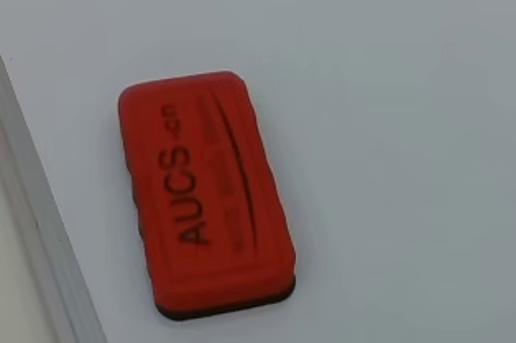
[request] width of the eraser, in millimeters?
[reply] 46mm
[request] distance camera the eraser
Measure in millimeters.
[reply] 319mm
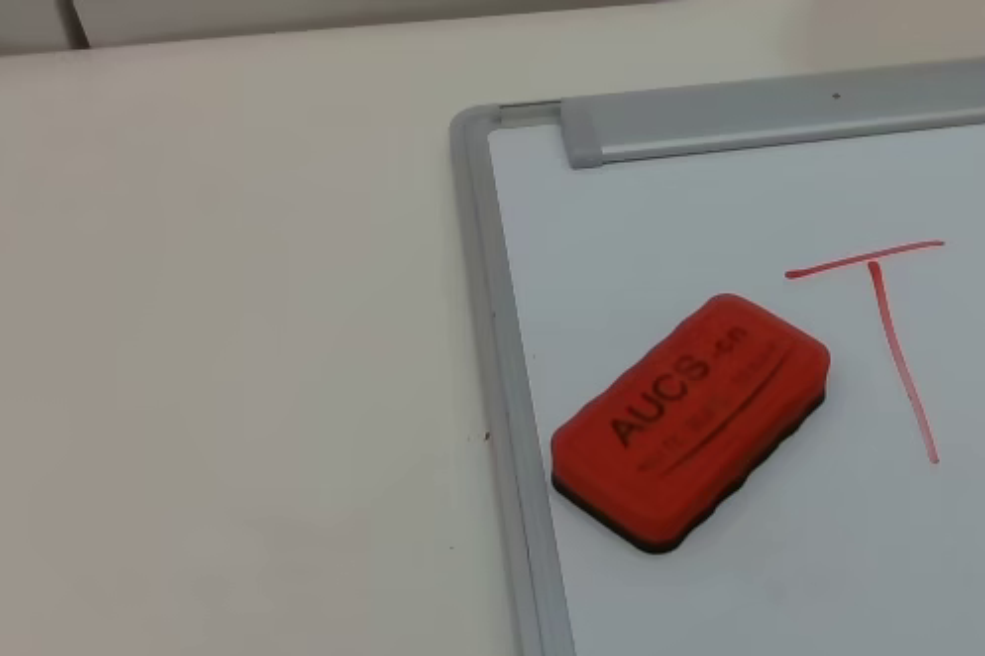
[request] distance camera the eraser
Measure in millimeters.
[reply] 436mm
